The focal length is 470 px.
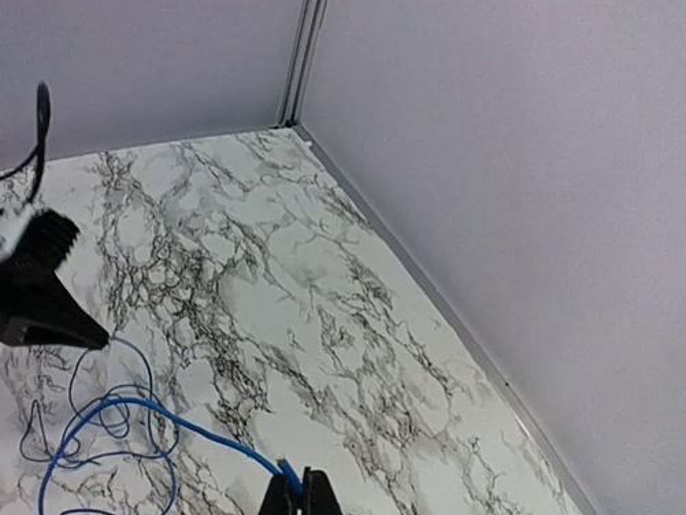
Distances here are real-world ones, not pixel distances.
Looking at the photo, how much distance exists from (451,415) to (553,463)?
6.09 inches

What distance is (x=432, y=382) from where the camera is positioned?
21.97 inches

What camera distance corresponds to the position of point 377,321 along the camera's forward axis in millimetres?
605

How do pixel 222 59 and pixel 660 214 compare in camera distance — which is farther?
pixel 222 59

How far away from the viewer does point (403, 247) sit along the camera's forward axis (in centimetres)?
72.3

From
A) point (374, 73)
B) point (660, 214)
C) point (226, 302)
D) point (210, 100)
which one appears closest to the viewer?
point (660, 214)

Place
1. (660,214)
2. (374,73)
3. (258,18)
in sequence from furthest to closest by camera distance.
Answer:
(258,18)
(374,73)
(660,214)

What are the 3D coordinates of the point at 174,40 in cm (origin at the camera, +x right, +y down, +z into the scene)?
(-27.6, -36.6, 69.9)

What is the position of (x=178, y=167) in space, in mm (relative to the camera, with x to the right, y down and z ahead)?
(-262, -145, 717)

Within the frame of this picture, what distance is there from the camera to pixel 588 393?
19.42 inches

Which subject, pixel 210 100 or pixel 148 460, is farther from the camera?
pixel 210 100

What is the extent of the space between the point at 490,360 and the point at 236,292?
0.35 meters

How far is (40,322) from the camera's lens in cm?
26.6

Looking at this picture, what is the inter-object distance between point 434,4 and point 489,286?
1.252ft

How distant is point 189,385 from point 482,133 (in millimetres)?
453

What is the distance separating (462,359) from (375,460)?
0.19 m

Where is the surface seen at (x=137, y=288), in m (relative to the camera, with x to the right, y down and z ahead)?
(-0.249, 0.038, 0.536)

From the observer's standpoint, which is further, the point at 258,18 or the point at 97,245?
the point at 258,18

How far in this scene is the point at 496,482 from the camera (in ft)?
1.58

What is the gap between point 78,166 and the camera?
0.66m

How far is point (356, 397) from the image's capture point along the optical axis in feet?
1.70

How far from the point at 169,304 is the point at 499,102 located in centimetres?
46.3

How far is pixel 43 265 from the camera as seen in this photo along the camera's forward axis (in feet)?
0.71
